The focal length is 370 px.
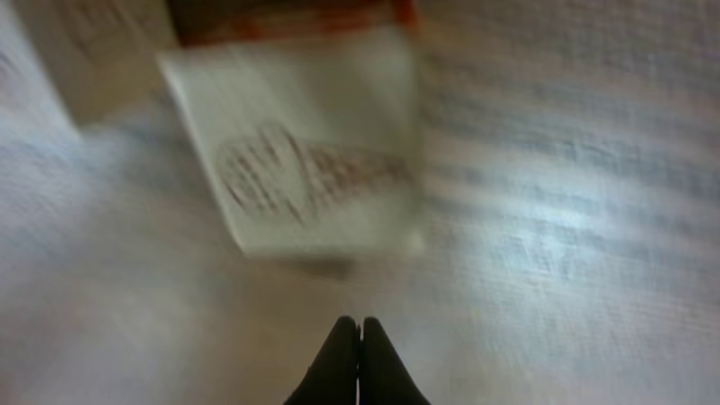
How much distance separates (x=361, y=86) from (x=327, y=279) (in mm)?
58

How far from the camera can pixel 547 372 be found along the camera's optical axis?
122mm

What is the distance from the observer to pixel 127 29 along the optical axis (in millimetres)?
70

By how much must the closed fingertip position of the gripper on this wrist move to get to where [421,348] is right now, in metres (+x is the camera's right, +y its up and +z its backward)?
(0.022, -0.014, -0.026)

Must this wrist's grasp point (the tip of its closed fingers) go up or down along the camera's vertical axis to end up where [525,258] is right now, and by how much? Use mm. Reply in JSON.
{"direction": "up", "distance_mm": 20}

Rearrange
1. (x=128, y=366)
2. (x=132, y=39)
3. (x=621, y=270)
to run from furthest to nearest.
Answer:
(x=128, y=366) > (x=621, y=270) > (x=132, y=39)

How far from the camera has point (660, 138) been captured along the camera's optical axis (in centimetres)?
7.1

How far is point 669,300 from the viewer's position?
3.81 inches

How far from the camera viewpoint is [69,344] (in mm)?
146

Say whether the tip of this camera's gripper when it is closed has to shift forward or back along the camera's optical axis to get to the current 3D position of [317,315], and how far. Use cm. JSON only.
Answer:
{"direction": "forward", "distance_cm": 2.2}

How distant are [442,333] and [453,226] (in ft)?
0.145

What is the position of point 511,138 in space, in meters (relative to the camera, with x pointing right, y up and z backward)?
(0.032, 0.013, -0.075)

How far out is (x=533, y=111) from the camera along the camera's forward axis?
71 millimetres

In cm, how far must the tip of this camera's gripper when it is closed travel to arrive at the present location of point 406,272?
2.1

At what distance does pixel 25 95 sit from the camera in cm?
8.1

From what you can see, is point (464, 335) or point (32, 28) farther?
point (464, 335)

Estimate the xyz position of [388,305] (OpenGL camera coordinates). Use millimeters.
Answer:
(10, -31, -110)

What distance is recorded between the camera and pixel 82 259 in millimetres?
113

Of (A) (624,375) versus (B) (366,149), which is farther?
(A) (624,375)

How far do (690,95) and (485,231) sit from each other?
46 millimetres

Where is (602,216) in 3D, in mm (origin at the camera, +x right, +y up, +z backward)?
(57, -4, -83)

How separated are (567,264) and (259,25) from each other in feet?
0.298

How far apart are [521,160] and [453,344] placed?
6.9 cm

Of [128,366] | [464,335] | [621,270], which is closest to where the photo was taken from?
[621,270]

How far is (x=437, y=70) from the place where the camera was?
0.224ft

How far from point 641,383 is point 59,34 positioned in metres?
0.186

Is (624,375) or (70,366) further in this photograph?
(70,366)
